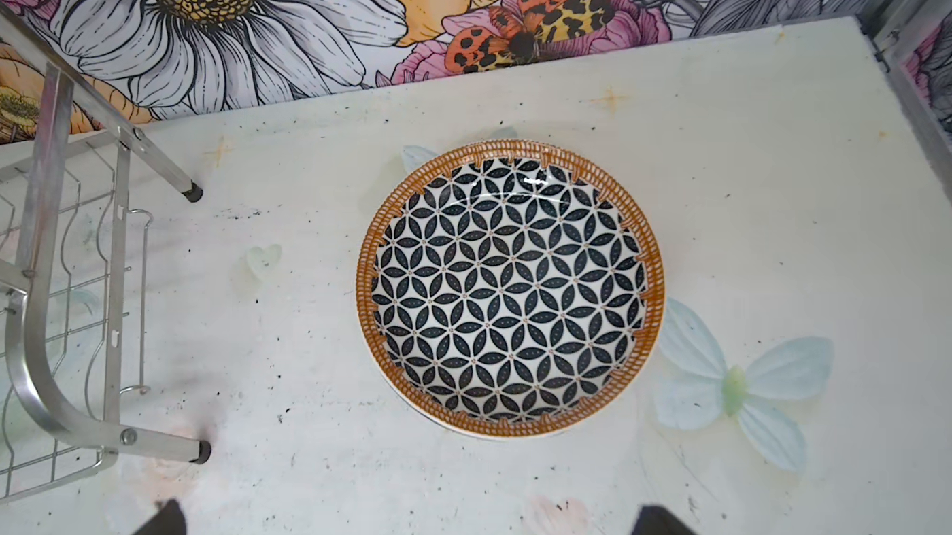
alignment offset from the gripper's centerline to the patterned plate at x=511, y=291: 3.0 inches to the right / 2.9 inches down
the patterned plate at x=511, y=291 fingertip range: 9.9 inches
